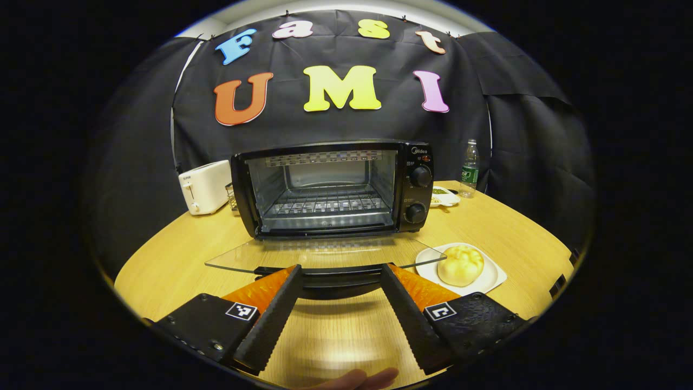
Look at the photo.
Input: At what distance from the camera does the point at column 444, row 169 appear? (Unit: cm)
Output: approximately 73.4 centimeters
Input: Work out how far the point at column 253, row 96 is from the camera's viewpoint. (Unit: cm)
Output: approximately 54.5 centimeters
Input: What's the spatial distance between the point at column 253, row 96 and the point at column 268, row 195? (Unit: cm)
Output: approximately 59.7 centimeters
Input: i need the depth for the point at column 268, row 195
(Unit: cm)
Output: approximately 32.4 centimeters
